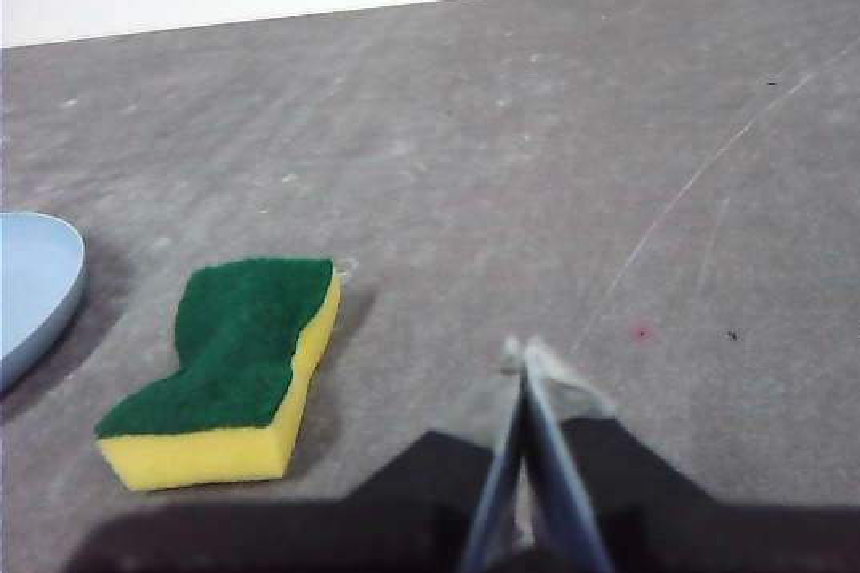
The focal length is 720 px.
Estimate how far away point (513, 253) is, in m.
0.37
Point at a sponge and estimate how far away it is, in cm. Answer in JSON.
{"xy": [218, 421], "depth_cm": 24.6}
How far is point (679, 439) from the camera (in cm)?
25.8
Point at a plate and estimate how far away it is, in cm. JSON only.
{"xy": [40, 245], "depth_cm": 40.5}
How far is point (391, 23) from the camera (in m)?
0.73
